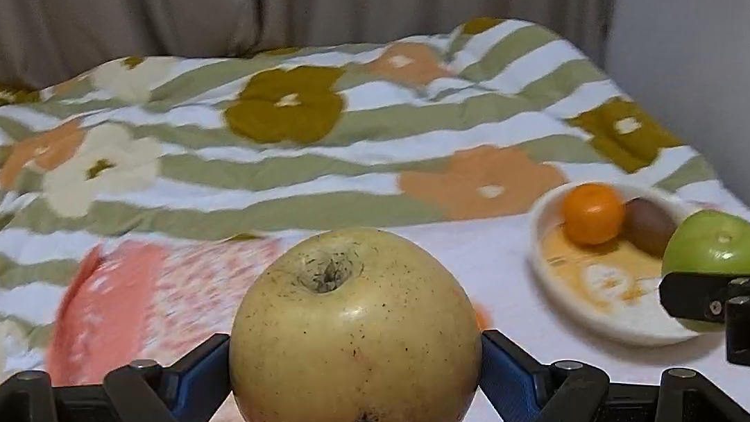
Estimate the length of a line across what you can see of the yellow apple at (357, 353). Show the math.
Actual size ≈ 6.4 cm
Edges: (229, 353), (481, 353)
Apparent size = 481 - 229 = 252 px
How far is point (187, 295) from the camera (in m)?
0.42
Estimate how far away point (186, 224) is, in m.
0.81
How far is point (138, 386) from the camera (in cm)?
9.3
